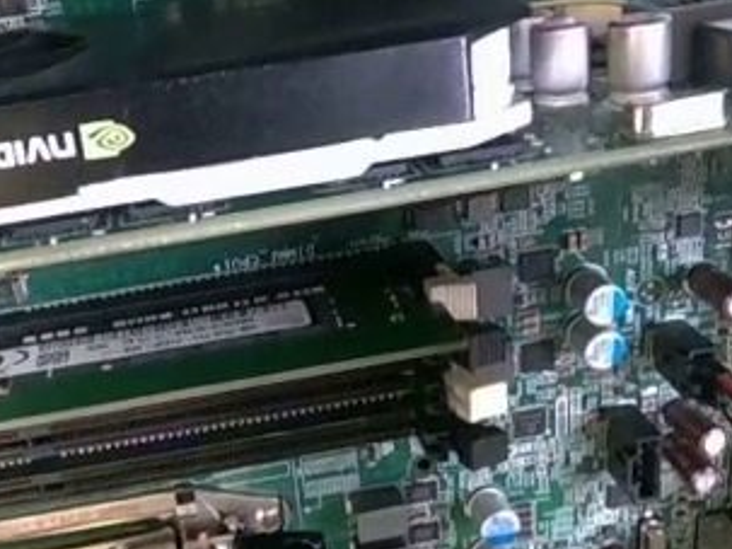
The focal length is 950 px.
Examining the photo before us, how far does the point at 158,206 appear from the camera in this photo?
87 mm

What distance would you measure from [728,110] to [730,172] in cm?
8.8

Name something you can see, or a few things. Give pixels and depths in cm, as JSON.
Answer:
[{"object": "black NVIDIA Quadro graphics card", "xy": [85, 134], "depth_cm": 8.1}]

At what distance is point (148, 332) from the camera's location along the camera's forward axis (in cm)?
14.9

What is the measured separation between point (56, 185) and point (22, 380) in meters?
0.067

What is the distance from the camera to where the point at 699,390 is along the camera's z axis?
0.587ft

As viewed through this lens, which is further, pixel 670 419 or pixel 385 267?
pixel 670 419

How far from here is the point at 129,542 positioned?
17.7 cm

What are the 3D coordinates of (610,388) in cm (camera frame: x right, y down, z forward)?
(4.6, 2.2, 19.5)

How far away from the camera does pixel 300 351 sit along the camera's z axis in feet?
0.468

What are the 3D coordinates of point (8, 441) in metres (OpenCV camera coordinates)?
(-0.064, 0.030, 0.162)

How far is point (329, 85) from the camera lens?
0.085m

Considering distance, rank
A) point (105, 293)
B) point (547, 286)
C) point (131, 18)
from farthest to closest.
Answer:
1. point (547, 286)
2. point (105, 293)
3. point (131, 18)

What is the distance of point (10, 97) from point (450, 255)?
106 mm

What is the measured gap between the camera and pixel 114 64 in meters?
0.088

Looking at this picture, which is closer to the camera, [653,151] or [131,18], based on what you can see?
[653,151]

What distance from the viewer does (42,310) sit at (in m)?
0.158
